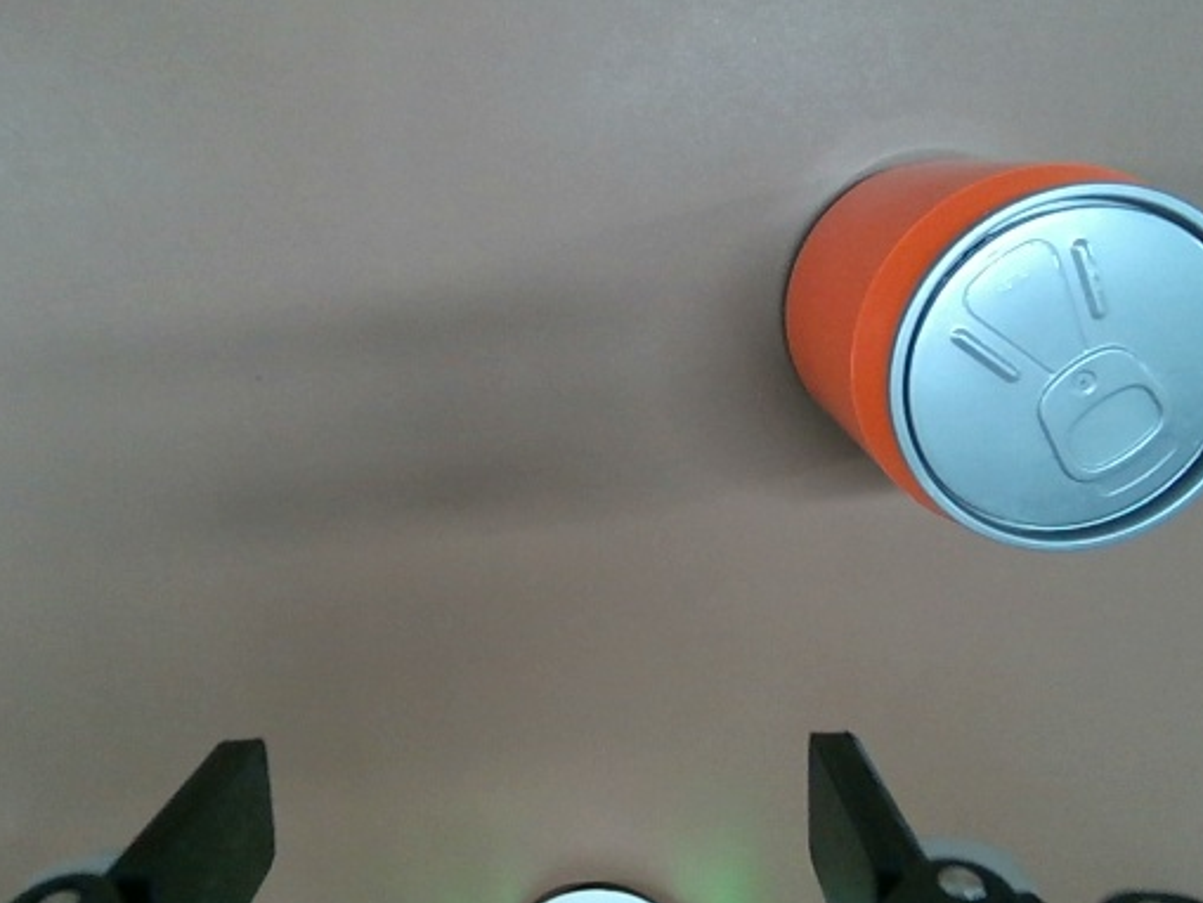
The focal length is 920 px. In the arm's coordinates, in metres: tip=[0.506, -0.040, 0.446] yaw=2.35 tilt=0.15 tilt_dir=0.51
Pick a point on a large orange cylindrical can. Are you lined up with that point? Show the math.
Large orange cylindrical can: pixel (1022, 351)
Spot straight below the gripper: (604, 327)
Gap right in the picture ≈ 0.186 m
Gap up in the picture ≈ 0.023 m, ignoring height (the point only appears below the landing spot because of the viewpoint)
Picture right, in the arm's axes = (cos(yaw), sin(yaw)) = (cos(2.35), sin(2.35)) = (-0.703, 0.711)
Picture up, in the arm's axes = (-sin(yaw), cos(yaw)) = (-0.711, -0.703)
Move = gap right × picture right + gap up × picture up = 0.186 × (-0.703, 0.711) + 0.023 × (-0.711, -0.703) = (-0.147, 0.116) m
New position = tip + move = (0.506, -0.040) + (-0.147, 0.116) = (0.359, 0.076) m
Distance to move = √((-0.147)² + 0.116²) = 0.187 m
Lined up (within 0.02 m)? 0.187 ≥ 0.02, so no
